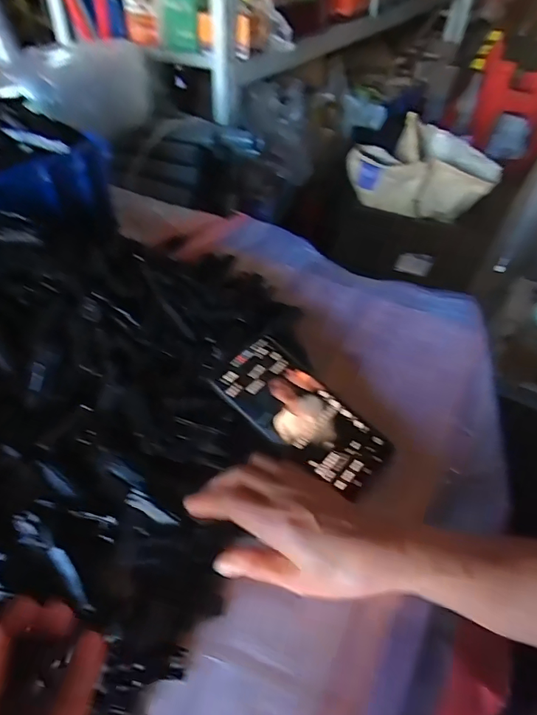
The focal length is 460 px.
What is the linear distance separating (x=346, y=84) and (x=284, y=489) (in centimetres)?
182.2

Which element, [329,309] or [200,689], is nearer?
[200,689]

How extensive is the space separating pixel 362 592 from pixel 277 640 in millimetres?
73

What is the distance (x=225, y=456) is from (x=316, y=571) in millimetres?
126

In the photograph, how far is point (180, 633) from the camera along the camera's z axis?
0.303 metres

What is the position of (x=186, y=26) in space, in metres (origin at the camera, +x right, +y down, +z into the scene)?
(-0.166, -0.673, 0.926)

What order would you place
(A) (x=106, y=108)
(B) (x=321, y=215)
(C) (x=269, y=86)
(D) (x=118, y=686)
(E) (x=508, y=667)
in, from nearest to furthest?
(D) (x=118, y=686), (E) (x=508, y=667), (A) (x=106, y=108), (C) (x=269, y=86), (B) (x=321, y=215)

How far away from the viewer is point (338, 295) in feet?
1.868

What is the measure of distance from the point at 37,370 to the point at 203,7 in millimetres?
887

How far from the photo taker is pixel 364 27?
147.5 cm

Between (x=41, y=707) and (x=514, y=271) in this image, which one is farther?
(x=514, y=271)

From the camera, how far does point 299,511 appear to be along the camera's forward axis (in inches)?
11.57

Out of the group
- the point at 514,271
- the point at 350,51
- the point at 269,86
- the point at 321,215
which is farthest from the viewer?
the point at 350,51

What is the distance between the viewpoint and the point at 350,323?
1.762ft

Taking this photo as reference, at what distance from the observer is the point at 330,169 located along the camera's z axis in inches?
54.06

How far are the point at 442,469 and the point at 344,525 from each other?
152 mm

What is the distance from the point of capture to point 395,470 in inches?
15.33

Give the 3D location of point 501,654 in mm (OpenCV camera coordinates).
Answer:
(189, 241, 369)

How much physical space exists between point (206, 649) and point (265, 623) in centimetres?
4.2

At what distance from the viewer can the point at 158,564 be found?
32.3 cm

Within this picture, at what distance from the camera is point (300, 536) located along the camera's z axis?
287 mm

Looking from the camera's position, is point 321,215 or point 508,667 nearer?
point 508,667

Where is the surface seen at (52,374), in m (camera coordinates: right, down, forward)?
(-0.182, 0.015, 0.384)
